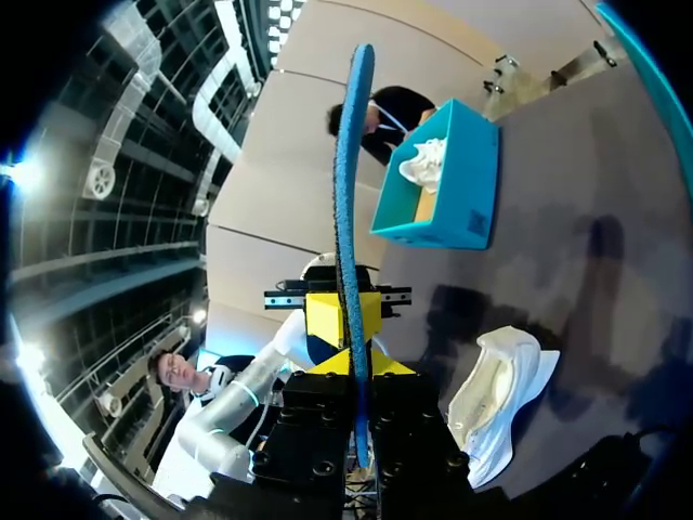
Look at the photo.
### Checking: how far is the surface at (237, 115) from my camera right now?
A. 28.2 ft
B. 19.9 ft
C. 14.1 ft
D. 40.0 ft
C. 14.1 ft

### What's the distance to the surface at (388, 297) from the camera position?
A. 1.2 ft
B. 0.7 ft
B. 0.7 ft

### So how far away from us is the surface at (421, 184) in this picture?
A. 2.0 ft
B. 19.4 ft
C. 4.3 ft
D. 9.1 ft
A. 2.0 ft

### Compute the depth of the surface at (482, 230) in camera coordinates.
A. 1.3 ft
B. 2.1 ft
A. 1.3 ft

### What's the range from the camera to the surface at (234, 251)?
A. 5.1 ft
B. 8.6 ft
A. 5.1 ft

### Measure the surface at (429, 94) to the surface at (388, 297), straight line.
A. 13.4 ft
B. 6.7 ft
B. 6.7 ft

